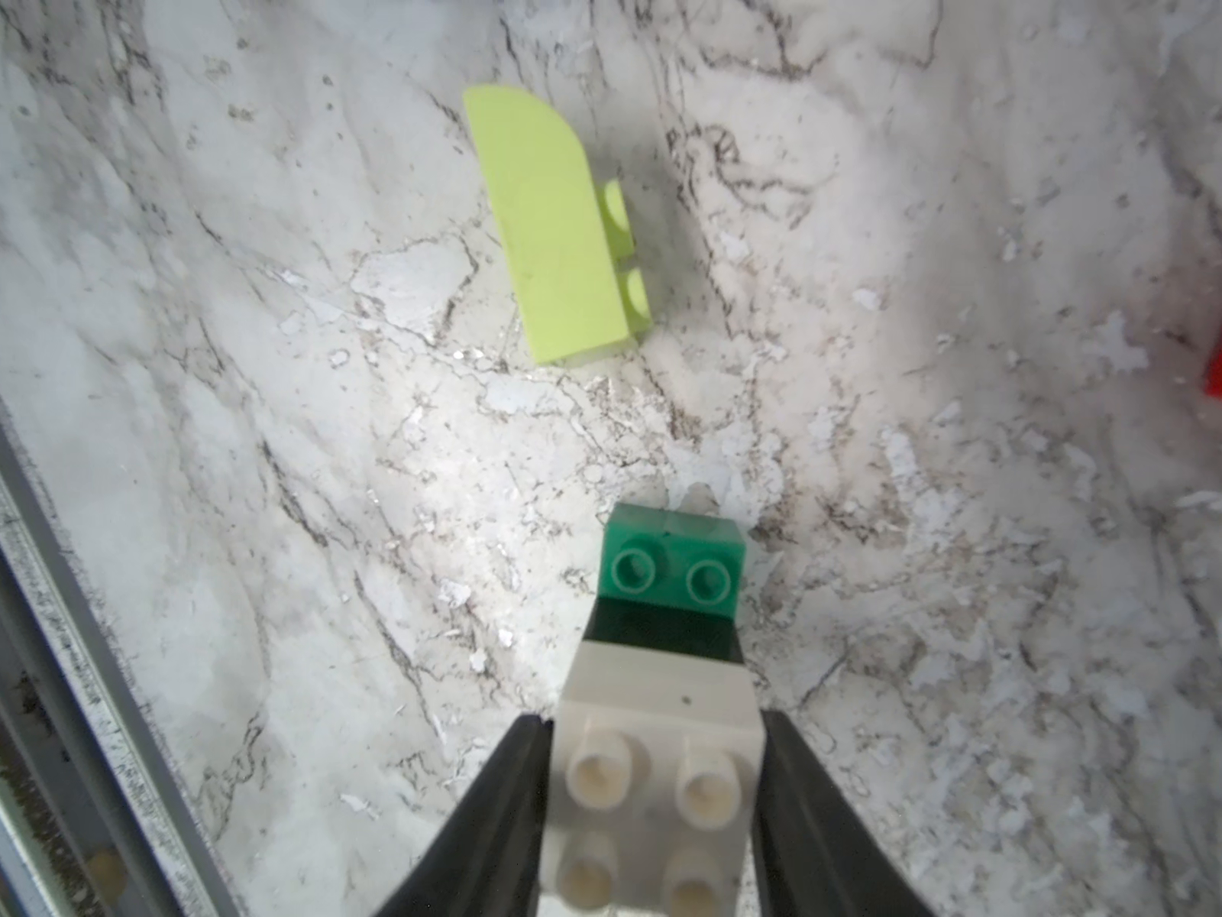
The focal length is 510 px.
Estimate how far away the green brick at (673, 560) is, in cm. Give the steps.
Physical span: about 3.1 cm
Opposite edges: (602, 550), (741, 571)
Span in the image = sqrt((741 - 602)^2 + (571 - 550)^2) = 141 px
Distance from the camera = focal length * physical span / span in the image = 510 * 3.1 / 141 = 11.2 cm
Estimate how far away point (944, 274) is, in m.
0.120
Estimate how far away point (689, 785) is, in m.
0.077
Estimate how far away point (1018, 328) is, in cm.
12.1
